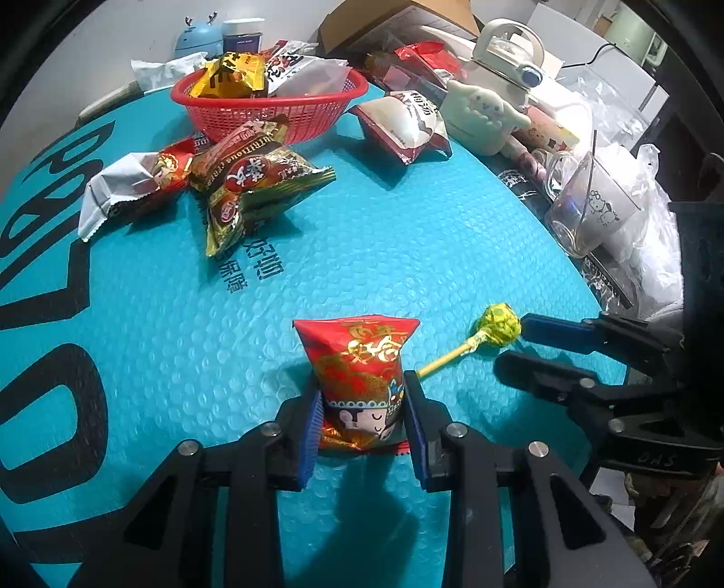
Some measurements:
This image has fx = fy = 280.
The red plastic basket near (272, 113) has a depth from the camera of 5.8 in.
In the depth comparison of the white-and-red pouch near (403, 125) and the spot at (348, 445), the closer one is the spot at (348, 445).
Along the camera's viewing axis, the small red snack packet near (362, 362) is 3.8 in out.
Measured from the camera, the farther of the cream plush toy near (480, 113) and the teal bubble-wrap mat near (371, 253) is the cream plush toy.
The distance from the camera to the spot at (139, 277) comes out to 4.9 in.
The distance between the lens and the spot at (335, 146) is 8.7 in.
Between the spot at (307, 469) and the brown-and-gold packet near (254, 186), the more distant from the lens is the brown-and-gold packet near (254, 186).
